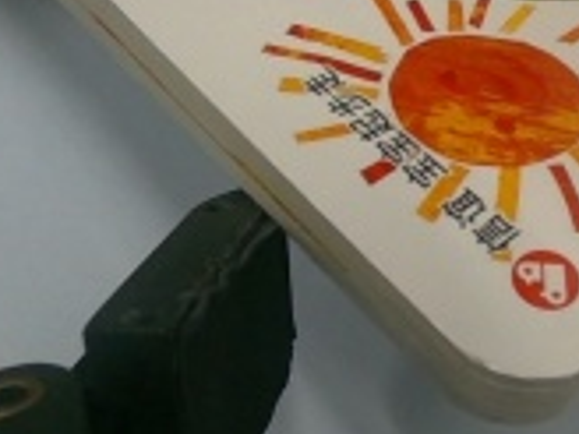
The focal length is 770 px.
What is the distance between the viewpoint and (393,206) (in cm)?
8.4

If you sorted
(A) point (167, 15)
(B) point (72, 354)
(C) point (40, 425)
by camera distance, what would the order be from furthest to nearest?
(B) point (72, 354) → (A) point (167, 15) → (C) point (40, 425)

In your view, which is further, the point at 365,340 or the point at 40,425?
the point at 365,340

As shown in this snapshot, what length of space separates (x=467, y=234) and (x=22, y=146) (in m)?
0.113

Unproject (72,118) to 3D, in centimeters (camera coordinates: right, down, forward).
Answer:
(-4.2, -2.0, 16.7)

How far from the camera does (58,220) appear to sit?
0.156 metres

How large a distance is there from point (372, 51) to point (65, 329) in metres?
0.076

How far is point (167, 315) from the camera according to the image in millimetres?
71

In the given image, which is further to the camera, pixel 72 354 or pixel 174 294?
pixel 72 354

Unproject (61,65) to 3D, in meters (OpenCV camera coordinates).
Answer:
(-0.046, -0.032, 0.176)

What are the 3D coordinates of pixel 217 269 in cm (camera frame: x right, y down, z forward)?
(-0.6, 0.5, 7.8)

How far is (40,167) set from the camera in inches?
6.44

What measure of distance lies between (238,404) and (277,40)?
0.046 meters

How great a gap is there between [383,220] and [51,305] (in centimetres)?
8.3

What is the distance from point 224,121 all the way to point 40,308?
0.069m

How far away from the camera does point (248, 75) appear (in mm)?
97

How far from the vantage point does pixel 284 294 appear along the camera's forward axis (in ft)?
0.293

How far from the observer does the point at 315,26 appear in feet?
0.333

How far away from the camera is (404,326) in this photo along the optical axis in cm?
8.0

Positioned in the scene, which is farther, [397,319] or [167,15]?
[167,15]

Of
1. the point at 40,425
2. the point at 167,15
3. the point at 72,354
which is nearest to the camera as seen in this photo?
the point at 40,425

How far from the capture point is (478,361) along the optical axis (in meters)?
0.073
